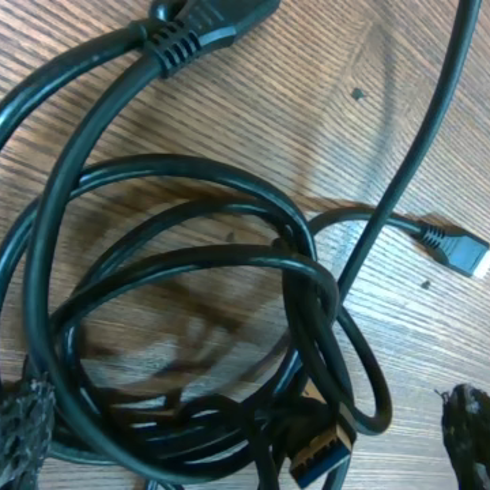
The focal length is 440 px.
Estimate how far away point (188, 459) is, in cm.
15.7
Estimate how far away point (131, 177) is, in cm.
12.7
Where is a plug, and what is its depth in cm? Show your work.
Position in the image: (459, 249)
Edge pixels: (446, 266), (463, 230)
Size in pixels = sqrt((463 - 446)^2 + (266 - 230)^2) = 40 px
Actual size ≈ 2.0 cm
Depth = focal length * actual size / size in pixels = 440 * 2.0 / 40 = 22.0 cm
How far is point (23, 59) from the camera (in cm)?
11.0
